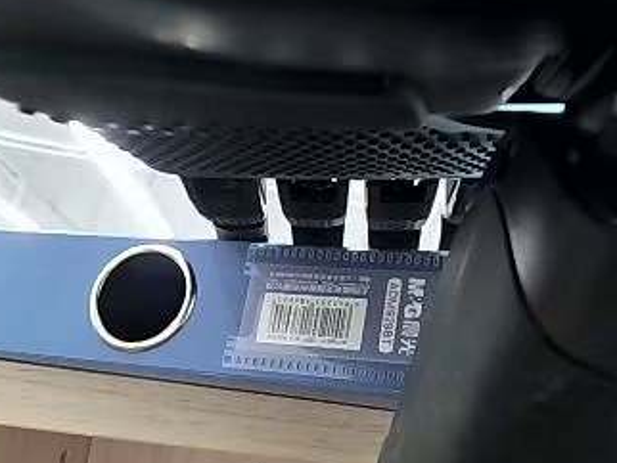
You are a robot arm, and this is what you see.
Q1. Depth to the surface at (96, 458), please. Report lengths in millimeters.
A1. approximately 396 mm

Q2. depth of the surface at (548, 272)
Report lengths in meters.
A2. approximately 0.052 m

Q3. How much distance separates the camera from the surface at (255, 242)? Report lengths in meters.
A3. approximately 0.159 m

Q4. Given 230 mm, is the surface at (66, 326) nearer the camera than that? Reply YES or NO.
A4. YES

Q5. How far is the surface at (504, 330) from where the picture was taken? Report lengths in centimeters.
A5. approximately 5.6 cm

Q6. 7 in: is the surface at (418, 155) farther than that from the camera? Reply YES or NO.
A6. NO

